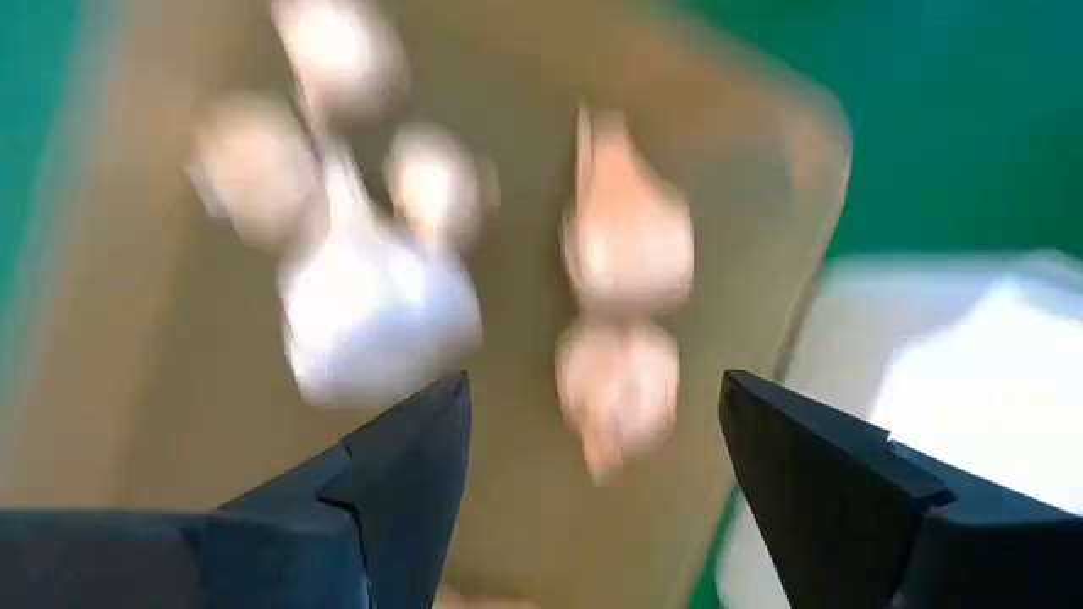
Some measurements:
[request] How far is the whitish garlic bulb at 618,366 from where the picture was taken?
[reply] Roughly 18.5 centimeters
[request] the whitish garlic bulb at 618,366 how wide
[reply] Roughly 4.1 centimeters
